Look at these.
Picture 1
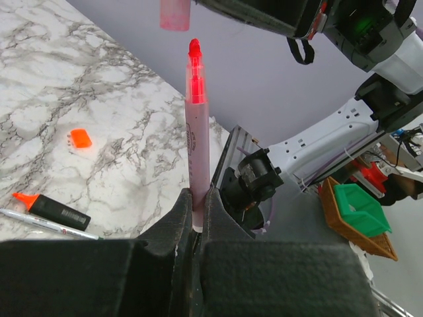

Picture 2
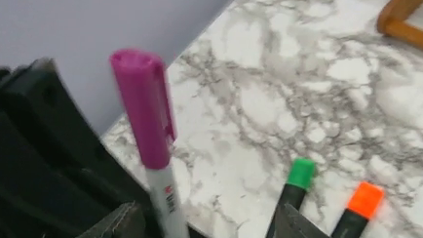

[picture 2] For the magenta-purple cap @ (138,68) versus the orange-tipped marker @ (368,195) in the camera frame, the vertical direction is up.
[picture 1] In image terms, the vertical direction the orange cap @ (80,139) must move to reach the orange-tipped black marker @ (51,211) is down.
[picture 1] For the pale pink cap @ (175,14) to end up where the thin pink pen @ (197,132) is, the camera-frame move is 0.3 inches to the right, 1.7 inches down and 0.9 inches forward.
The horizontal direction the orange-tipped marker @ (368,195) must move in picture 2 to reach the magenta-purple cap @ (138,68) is left.
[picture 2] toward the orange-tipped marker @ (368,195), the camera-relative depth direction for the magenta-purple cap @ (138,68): farther
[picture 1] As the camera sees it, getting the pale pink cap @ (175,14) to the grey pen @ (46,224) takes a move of 8.0 inches to the left, 5.5 inches down and 9.2 inches forward.
